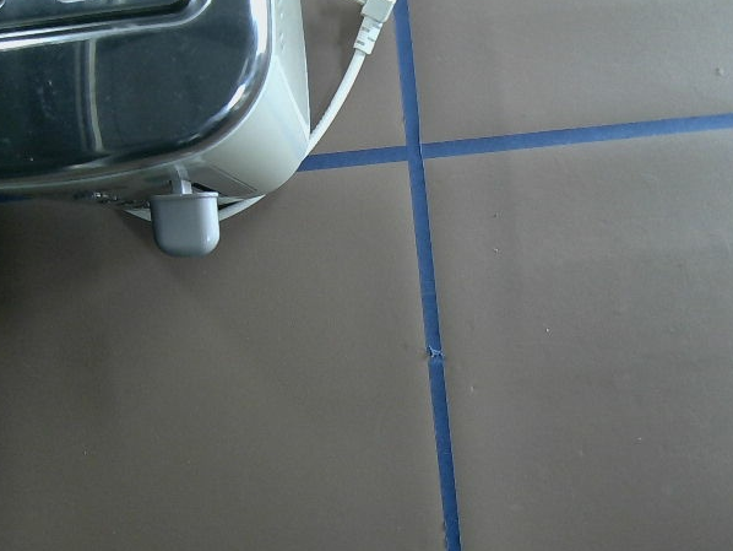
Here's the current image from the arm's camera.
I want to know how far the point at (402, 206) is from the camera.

Approximately 37.4 centimetres.

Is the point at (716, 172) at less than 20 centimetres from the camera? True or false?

False.

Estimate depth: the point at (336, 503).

Approximately 38.1 centimetres.

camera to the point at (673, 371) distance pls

Approximately 38.1 centimetres.

